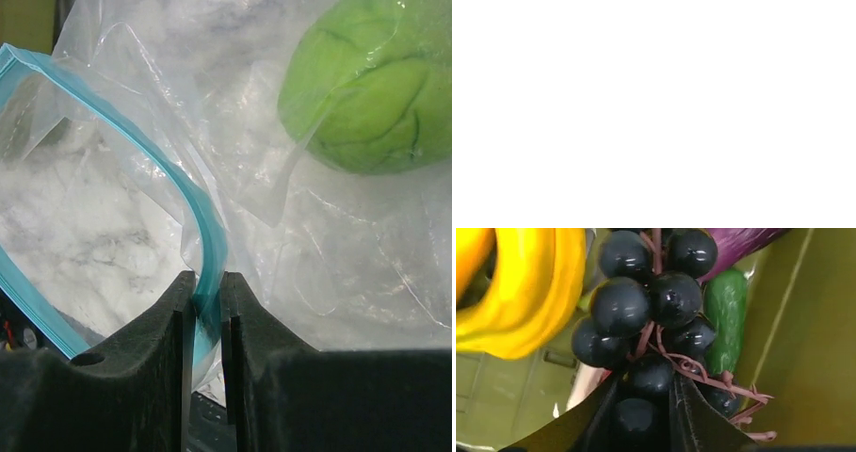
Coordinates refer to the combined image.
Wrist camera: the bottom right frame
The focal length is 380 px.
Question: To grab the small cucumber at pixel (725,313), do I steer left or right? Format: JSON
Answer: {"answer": "right"}

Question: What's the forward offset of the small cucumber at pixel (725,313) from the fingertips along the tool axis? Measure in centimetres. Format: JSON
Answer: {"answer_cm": 8.8}

